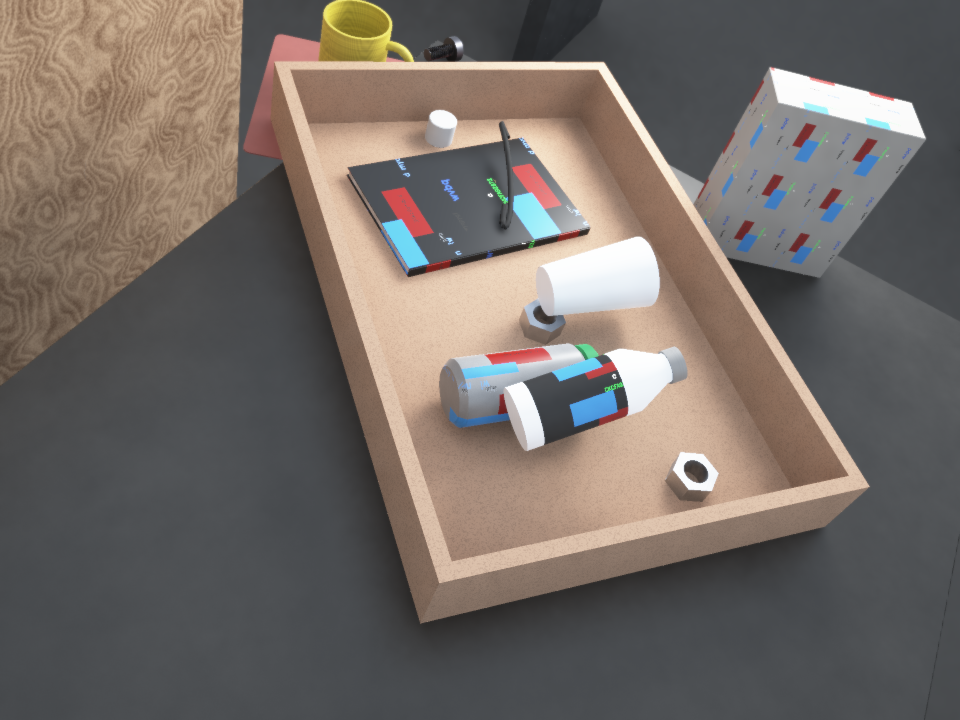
more distant: the spot at (x=630, y=531) or the book near (x=464, y=205) ... the book near (x=464, y=205)
more distant: the bolt near (x=446, y=50) or the spot at (x=649, y=110) ... the spot at (x=649, y=110)
more distant: the nut near (x=538, y=328) or the spot at (x=498, y=25) ... the spot at (x=498, y=25)
more distant: the spot at (x=453, y=301) or the spot at (x=705, y=42) ... the spot at (x=705, y=42)
lens-to-spot at (x=347, y=186) distance ... 97.6 cm
sensor-to-spot at (x=647, y=314) distance ... 96.3 cm
